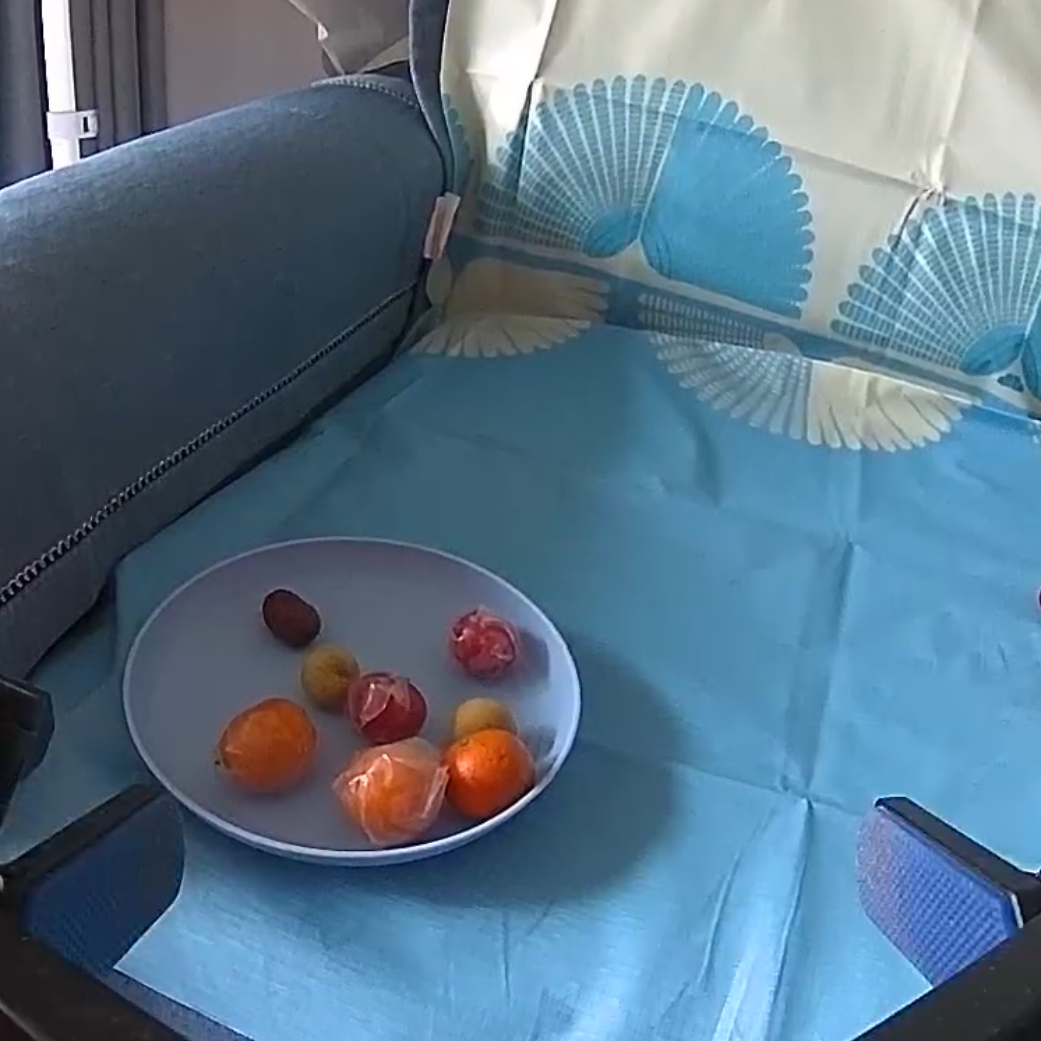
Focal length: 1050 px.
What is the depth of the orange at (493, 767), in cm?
41.1
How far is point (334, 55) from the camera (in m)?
0.839
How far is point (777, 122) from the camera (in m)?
0.715
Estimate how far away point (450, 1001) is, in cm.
35.3
